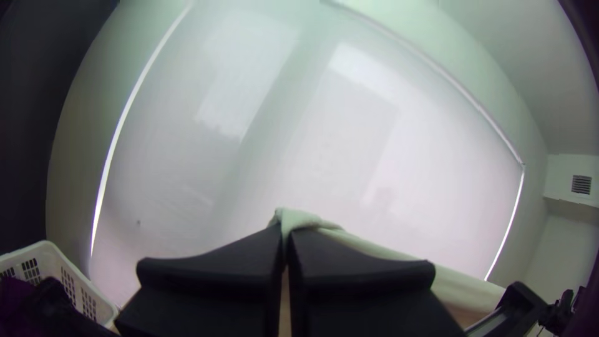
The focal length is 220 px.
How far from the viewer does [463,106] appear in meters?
0.636

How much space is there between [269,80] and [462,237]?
972mm

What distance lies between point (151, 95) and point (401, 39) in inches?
38.00

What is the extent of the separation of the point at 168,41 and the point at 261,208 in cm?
71.9

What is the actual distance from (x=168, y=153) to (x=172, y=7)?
65.1 cm

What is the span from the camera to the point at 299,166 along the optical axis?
2.090 ft

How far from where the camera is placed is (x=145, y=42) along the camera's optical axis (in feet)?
2.048

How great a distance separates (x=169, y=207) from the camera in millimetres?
636

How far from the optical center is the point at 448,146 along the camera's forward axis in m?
0.639

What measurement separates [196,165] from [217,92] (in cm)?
23.9

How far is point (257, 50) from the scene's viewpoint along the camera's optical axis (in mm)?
629

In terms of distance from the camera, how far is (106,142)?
633 mm

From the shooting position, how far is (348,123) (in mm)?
636

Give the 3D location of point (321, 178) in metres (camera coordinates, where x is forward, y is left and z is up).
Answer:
(0.638, -0.109, -0.018)

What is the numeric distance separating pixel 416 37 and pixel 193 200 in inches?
41.35

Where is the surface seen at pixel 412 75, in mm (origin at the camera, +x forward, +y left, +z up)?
(633, -474, 360)

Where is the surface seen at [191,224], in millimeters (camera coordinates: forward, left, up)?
(637, 299, -169)

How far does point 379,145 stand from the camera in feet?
2.092
